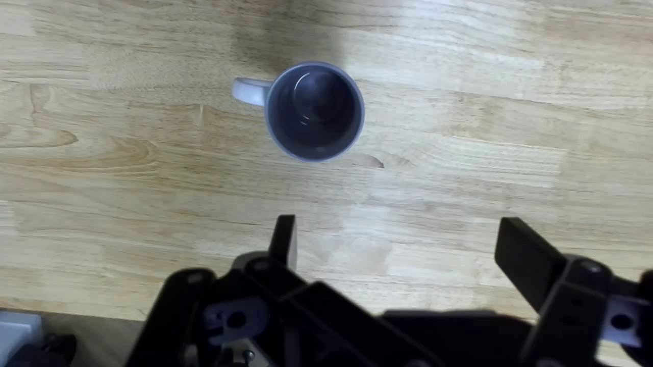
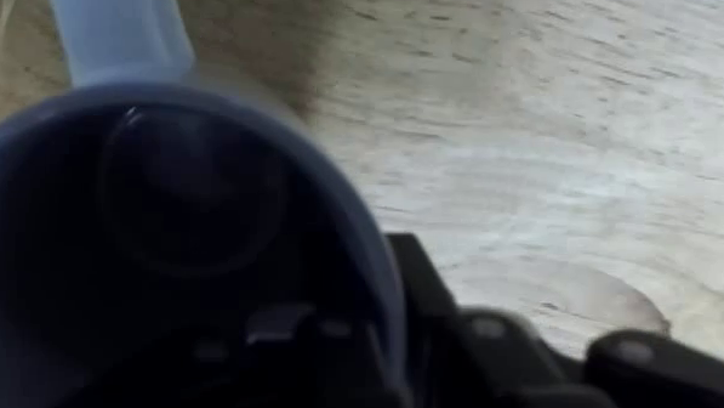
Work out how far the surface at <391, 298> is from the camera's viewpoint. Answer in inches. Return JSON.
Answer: {"estimate_in": 5.5}
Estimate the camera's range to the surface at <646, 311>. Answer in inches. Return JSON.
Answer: {"estimate_in": 11.6}
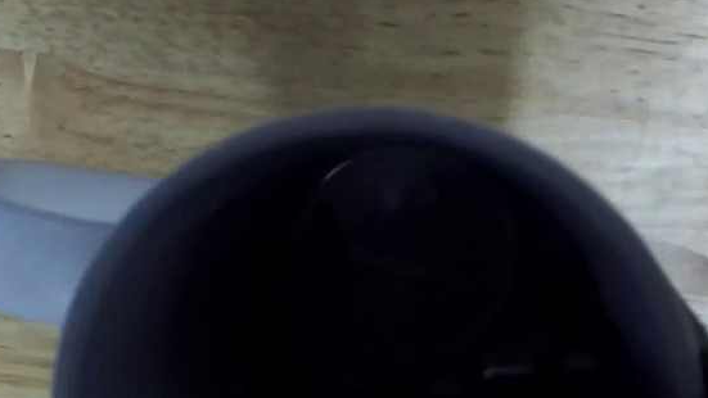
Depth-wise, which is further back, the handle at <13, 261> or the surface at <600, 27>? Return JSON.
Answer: {"estimate": "surface at <600, 27>"}
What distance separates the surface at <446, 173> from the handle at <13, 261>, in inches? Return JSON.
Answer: {"estimate_in": 4.5}
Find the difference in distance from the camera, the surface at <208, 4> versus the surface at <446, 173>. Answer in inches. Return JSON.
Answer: {"estimate_in": 1.9}
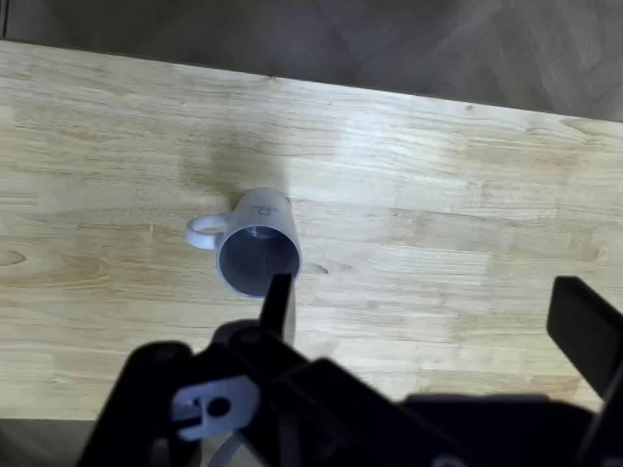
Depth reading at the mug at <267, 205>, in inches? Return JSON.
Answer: {"estimate_in": 20.2}
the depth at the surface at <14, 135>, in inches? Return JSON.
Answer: {"estimate_in": 21.2}
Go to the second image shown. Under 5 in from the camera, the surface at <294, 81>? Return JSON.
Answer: {"estimate": false}
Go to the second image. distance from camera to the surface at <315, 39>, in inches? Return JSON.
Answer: {"estimate_in": 10.6}
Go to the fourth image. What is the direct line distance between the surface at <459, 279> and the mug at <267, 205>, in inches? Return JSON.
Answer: {"estimate_in": 11.8}
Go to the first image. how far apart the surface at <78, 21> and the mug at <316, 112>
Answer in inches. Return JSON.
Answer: {"estimate_in": 10.8}
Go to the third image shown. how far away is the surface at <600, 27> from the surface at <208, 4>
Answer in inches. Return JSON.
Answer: {"estimate_in": 4.5}
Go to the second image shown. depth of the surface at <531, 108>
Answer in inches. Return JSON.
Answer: {"estimate_in": 10.9}
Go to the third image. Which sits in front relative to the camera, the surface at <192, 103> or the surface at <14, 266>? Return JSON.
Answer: {"estimate": "surface at <14, 266>"}
